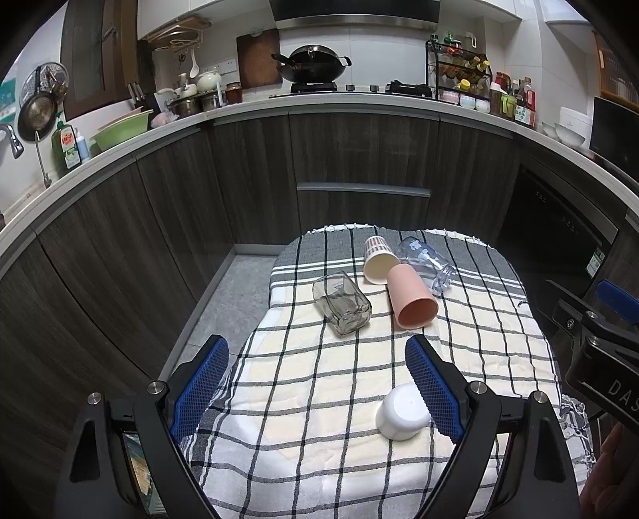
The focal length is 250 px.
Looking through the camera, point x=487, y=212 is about 93.1 cm away.
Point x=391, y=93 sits 77.0 cm from the camera.
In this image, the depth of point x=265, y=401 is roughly 31.1 cm.
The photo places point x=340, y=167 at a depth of 94.9 cm.
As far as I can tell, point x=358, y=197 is 102.1 cm from the camera.
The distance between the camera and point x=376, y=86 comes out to 77.9 cm.
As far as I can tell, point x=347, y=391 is 31.8 cm from the camera.
